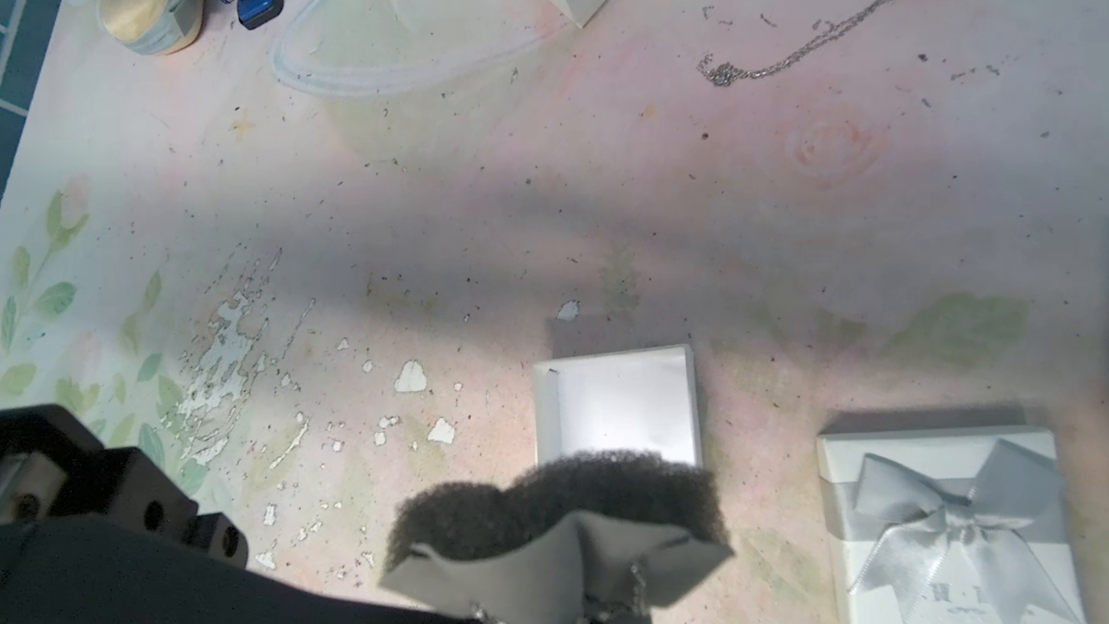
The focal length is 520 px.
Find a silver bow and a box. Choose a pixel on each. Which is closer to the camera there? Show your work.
Silver bow: pixel (939, 521), depth ≈ 18.8 cm
Box: pixel (611, 399), depth ≈ 25.9 cm
Depths: 18.8 < 25.9
Closer: silver bow
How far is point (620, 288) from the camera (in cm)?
26.7
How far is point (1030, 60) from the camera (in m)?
0.221
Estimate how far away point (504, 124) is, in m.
0.304
